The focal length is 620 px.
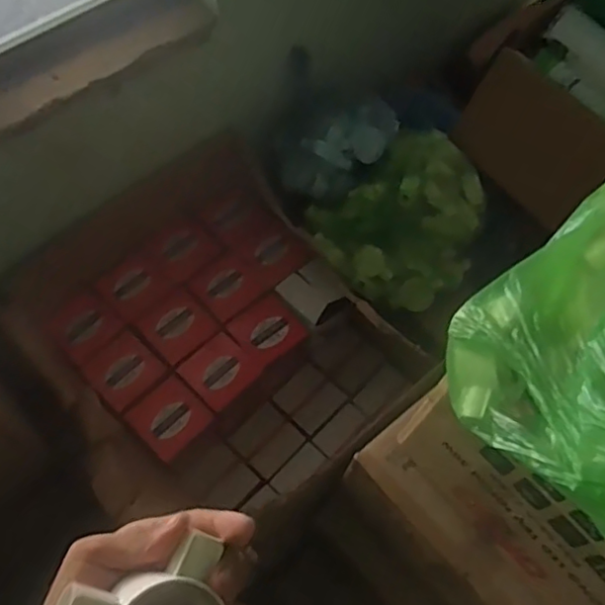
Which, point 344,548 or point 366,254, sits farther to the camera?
point 366,254

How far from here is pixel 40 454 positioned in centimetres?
102.9

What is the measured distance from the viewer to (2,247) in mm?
1018

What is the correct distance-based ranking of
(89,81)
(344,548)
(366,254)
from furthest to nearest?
(366,254), (344,548), (89,81)

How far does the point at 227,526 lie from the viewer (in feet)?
1.115

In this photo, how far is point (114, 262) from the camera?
1204mm

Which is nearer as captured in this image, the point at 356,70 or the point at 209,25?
the point at 209,25

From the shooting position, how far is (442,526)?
790 mm

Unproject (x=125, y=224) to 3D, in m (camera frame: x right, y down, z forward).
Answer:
(-0.334, -0.146, 1.177)

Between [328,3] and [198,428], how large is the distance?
762 millimetres

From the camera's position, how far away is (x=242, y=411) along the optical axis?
128.1 cm

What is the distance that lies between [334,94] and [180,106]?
283 mm

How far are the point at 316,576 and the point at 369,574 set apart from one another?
0.101 metres

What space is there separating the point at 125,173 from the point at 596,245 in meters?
0.833

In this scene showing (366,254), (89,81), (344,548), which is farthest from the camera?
(366,254)

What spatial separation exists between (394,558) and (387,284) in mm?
510

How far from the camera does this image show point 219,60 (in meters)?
1.066

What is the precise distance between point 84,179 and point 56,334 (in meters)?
0.290

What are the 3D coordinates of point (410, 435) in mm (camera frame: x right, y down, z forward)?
(143, 176, 819)

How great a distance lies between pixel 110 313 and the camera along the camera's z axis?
1186 mm

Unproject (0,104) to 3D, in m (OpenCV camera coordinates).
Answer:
(-0.438, -0.287, 0.913)

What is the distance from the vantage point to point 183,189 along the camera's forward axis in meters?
1.202
